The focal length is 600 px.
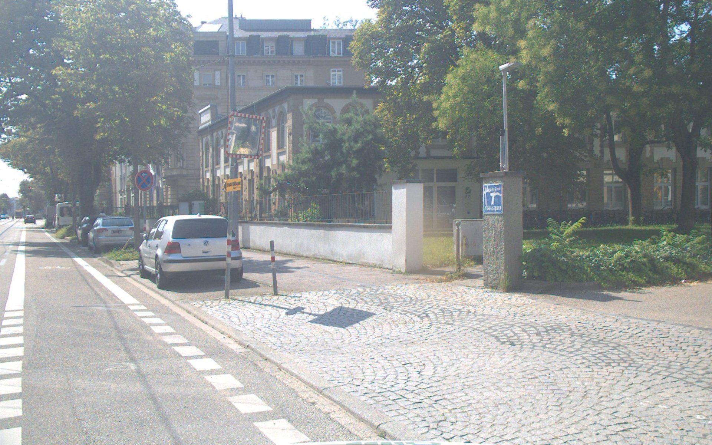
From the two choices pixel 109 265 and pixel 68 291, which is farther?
pixel 109 265

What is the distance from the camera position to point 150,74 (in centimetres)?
1810

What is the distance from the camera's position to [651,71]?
14.7 meters

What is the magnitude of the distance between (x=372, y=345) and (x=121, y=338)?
3077mm

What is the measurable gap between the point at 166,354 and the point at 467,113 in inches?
596

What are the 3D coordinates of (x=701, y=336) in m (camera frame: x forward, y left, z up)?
(6.66, -3.78, -1.24)

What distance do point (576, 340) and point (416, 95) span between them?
23730 millimetres

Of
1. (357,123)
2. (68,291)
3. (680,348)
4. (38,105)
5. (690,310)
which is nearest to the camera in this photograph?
(680,348)

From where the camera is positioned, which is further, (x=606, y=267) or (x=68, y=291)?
(x=68, y=291)

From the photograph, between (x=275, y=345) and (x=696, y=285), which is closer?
(x=275, y=345)

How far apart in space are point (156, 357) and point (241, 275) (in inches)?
254

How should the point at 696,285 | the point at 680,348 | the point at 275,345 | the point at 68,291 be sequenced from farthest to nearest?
the point at 68,291, the point at 696,285, the point at 275,345, the point at 680,348

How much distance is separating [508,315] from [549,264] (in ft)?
8.17

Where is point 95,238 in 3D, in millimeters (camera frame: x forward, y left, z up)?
(24156, 10754, -746)

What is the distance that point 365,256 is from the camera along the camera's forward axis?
575 inches

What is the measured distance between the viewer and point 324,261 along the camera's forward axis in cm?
1612

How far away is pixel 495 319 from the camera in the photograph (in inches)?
311

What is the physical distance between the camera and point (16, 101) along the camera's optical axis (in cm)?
3613

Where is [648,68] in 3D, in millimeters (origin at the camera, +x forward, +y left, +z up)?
(14241, -6822, 3402)

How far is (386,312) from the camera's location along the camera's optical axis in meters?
8.83

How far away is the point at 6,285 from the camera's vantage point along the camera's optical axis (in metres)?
12.7

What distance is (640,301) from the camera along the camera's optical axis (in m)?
8.75

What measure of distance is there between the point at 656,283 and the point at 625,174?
20185mm
